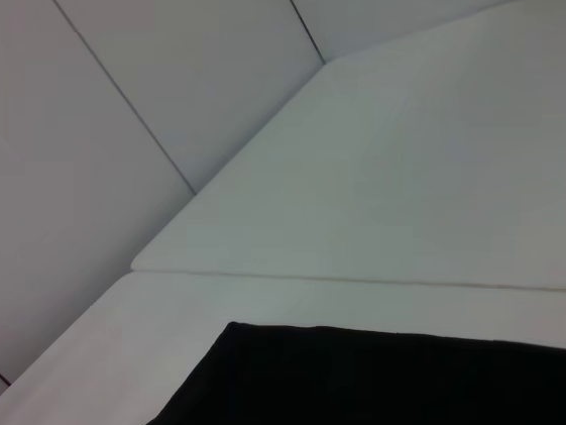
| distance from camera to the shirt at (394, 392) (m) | 0.414 |
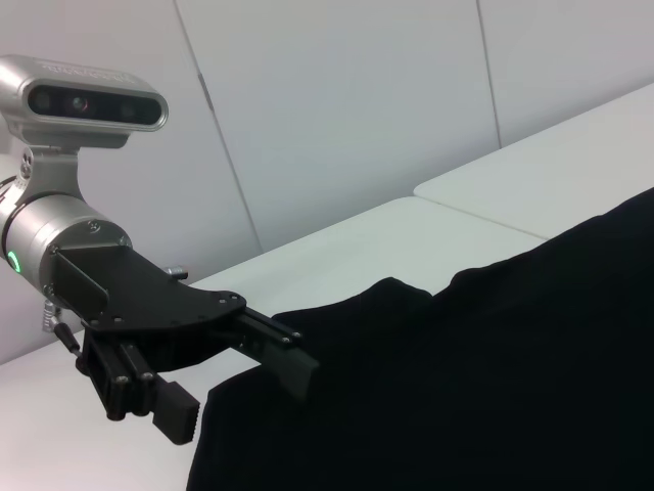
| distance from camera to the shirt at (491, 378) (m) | 0.431 |
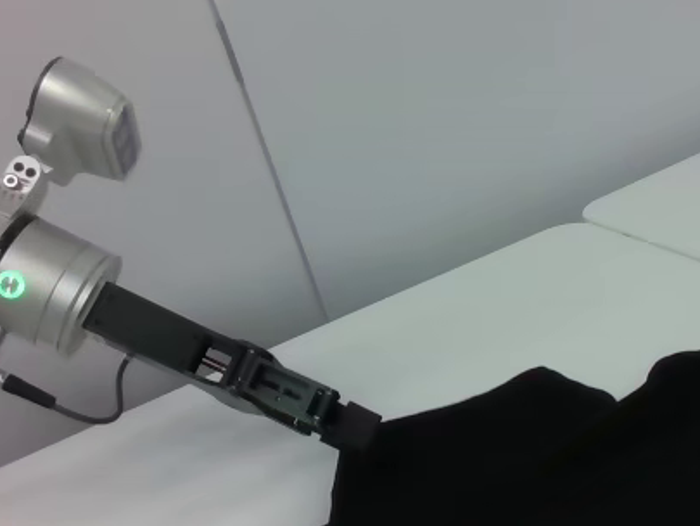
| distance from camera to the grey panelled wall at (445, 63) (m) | 0.815 |
